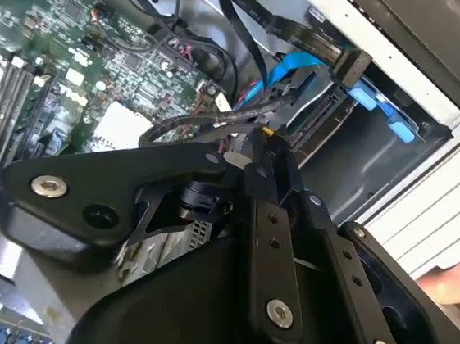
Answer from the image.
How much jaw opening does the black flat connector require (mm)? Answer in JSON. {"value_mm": 10}
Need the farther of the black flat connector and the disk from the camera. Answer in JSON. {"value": "disk"}
